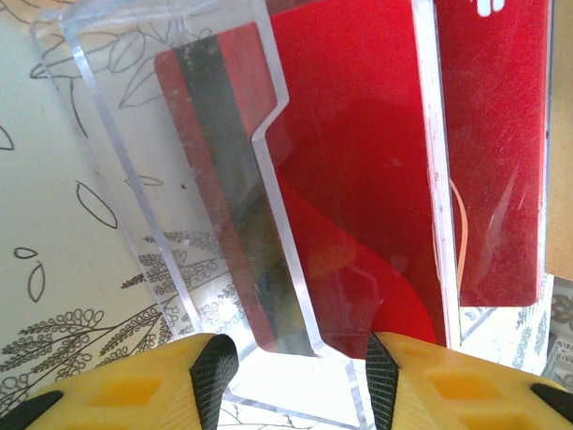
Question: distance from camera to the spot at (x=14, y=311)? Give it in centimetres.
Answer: 7.4 cm

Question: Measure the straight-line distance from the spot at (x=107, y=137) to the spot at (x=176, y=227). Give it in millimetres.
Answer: 27 mm

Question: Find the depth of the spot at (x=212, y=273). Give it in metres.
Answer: 0.105 m

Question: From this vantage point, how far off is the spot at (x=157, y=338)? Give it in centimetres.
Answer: 9.6 cm

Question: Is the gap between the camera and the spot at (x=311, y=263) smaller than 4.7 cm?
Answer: no

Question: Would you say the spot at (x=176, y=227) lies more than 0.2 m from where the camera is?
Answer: no

